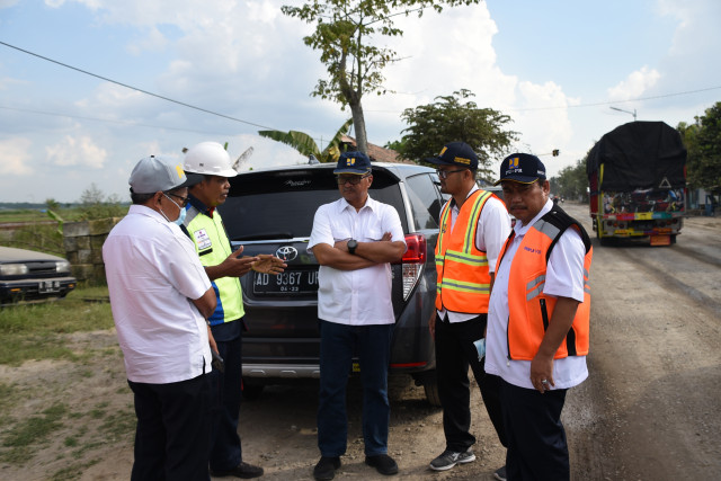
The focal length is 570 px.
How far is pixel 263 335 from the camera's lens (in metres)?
3.97

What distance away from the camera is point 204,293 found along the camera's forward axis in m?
2.56

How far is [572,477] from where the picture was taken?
11.1 feet

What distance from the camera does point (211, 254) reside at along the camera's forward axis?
3328 mm

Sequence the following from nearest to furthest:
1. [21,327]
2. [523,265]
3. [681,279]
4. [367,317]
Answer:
[523,265] → [367,317] → [21,327] → [681,279]

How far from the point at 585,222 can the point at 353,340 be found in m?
30.6

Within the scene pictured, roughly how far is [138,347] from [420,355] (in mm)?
1869

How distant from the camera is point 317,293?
12.7 feet

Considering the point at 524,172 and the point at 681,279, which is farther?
the point at 681,279

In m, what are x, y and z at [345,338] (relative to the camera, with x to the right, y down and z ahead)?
(-0.09, 0.61, 3.58)

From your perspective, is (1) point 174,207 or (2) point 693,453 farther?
(2) point 693,453

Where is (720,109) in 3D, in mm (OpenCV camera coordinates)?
(19776, -7180, 31484)

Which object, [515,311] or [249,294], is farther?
[249,294]

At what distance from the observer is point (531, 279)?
2443mm

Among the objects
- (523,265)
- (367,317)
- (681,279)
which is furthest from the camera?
(681,279)

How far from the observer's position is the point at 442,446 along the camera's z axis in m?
3.92

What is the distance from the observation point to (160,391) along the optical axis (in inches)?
101

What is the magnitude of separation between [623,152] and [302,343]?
14.7 meters

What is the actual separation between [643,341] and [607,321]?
1059 millimetres

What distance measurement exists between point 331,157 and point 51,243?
8627 millimetres

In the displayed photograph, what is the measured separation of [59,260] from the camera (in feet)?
30.9

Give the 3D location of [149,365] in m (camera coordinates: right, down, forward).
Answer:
(-0.93, 0.55, 2.53)

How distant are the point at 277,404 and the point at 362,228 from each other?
6.95 ft
